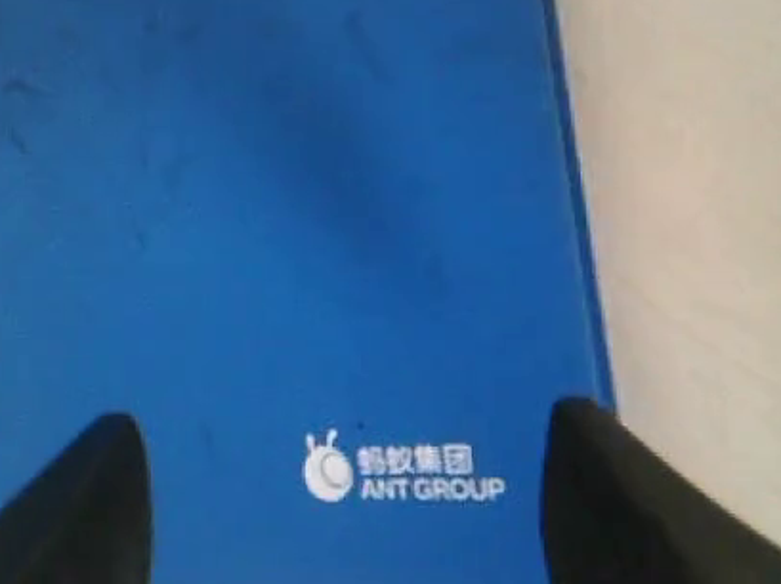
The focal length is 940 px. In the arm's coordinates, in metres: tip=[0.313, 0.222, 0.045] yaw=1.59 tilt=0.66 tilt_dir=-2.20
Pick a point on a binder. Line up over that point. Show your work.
Binder: pixel (224, 187)
Spot straight below the gripper: (445, 428)
Gap right in the image ≈ -0.044 m
Gap up in the image ≈ 0.039 m
Image right, in the arm's axes = (cos(yaw), sin(yaw)) = (cos(1.59), sin(1.59)) = (-0.019, 1.000)
Image up, in the arm's axes = (-sin(yaw), cos(yaw)) = (-1.000, -0.019)
Move = gap right × image right + gap up × image up = -0.044 × (-0.019, 1.000) + 0.039 × (-1.000, -0.019) = (-0.038, -0.045) m
Target = tip + move = (0.313, 0.222) + (-0.038, -0.045) = (0.275, 0.177) m
Length of the move = √((-0.038)² + (-0.045)²) = 0.059 m
Lined up to begin with (within 0.02 m)? 0.059 ≥ 0.02, so no
